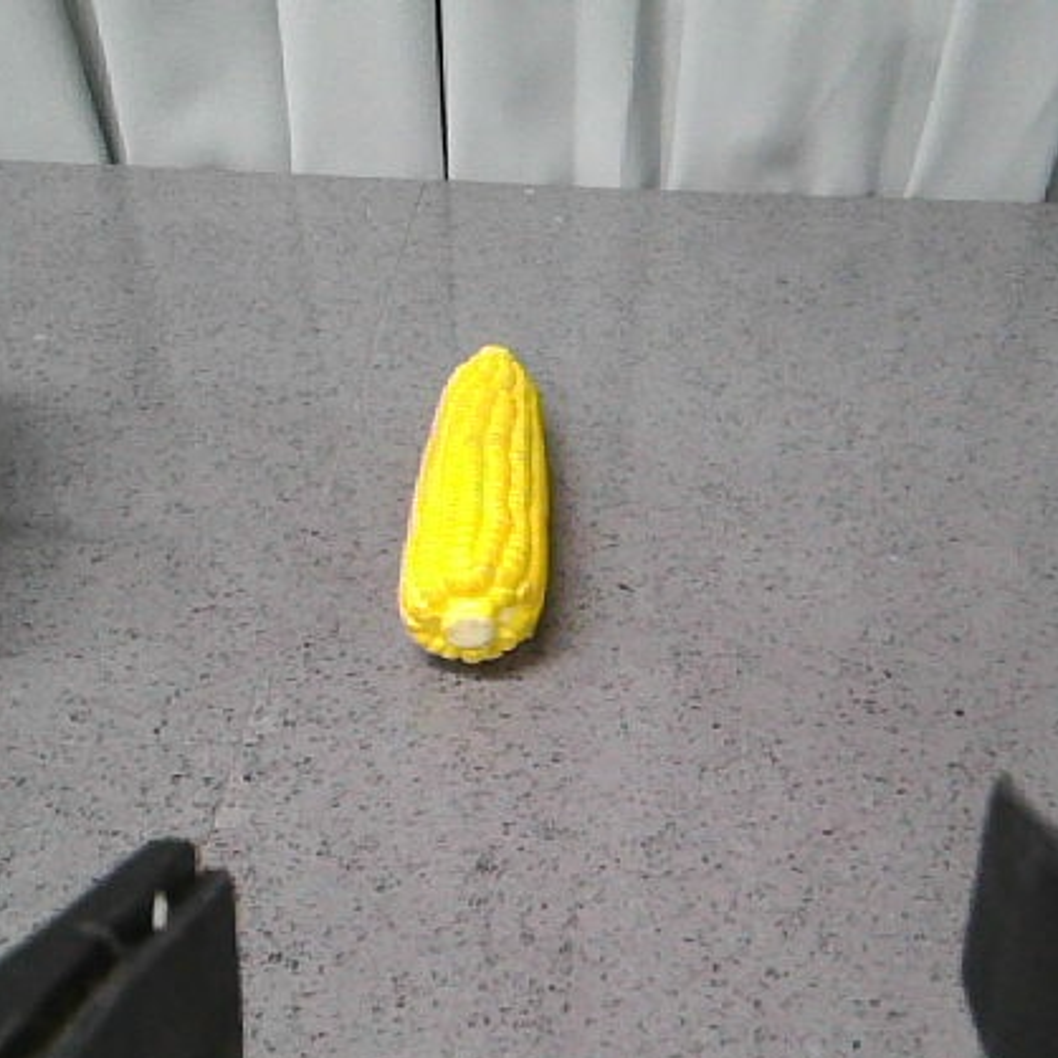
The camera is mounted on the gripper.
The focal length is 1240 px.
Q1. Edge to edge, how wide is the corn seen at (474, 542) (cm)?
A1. ~4.8 cm.

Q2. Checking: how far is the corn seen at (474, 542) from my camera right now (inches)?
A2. ~16.3 in.

